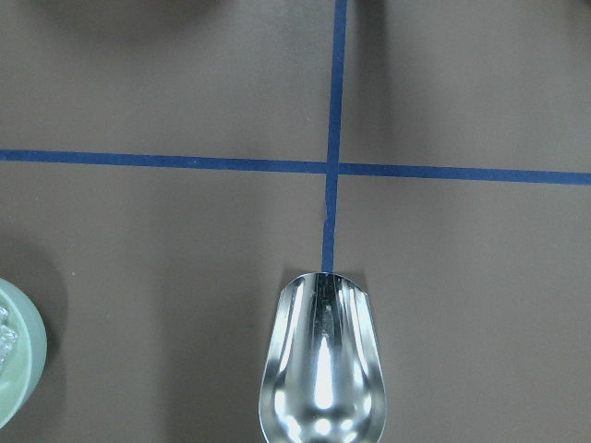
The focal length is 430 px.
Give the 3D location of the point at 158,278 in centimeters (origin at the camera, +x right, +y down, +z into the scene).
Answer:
(-11.9, 5.0, 36.9)

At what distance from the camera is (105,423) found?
14.54 inches

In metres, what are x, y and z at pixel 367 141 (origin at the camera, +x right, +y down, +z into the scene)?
(0.060, -0.067, 0.362)

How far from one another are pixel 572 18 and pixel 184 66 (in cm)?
33.0

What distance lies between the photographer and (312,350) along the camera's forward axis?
0.336m

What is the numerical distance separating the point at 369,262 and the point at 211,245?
0.445ft

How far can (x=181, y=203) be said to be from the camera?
0.368m

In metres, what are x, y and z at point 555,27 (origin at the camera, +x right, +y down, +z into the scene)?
(0.217, -0.162, 0.356)

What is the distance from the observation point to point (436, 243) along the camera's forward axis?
0.360 metres

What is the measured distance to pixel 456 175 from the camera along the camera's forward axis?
359mm

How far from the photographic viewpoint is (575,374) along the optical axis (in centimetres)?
35.6

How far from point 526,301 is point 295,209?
20.9cm

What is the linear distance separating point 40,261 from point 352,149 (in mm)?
288

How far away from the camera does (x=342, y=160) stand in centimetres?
36.3

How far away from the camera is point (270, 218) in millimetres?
365

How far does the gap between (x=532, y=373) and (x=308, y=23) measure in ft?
1.150

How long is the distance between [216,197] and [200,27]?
5.82 inches

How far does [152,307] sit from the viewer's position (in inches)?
14.51
